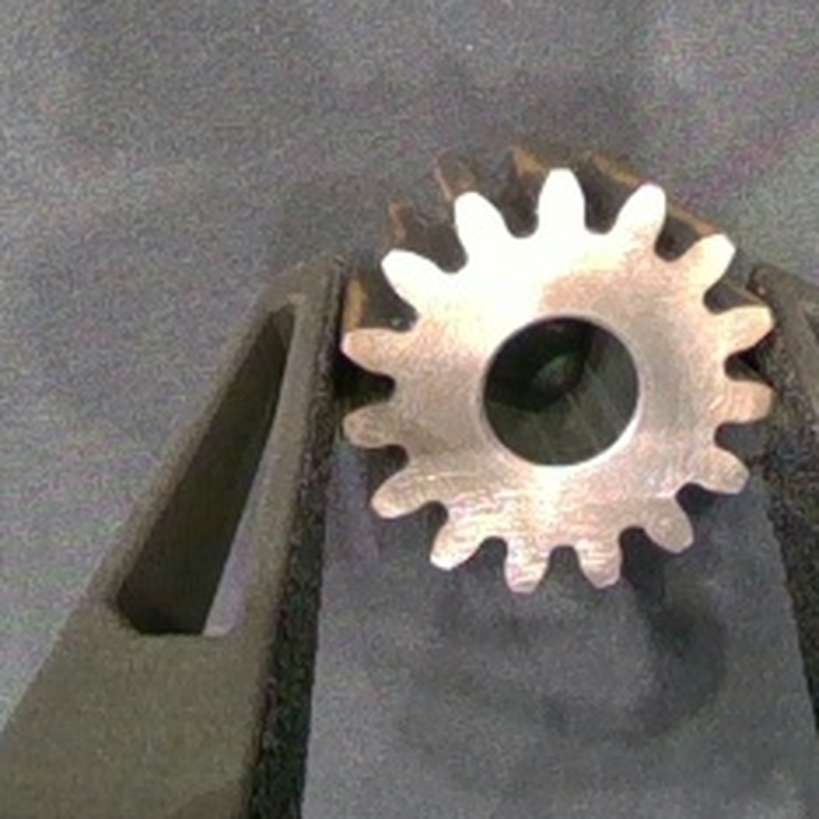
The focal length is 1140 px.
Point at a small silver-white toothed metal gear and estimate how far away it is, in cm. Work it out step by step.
Location: (565, 278)
Edge pixels: (549, 173), (566, 543)
Span in the image = sqrt((566 - 549)^2 + (543 - 173)^2) = 370 px
True span ≈ 3.9 cm
Distance from the camera = focal length * true span / span in the image = 1140 * 3.9 / 370 = 12.0 cm
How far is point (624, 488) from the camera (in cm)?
11.8
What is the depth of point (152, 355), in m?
0.127
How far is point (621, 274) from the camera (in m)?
0.112
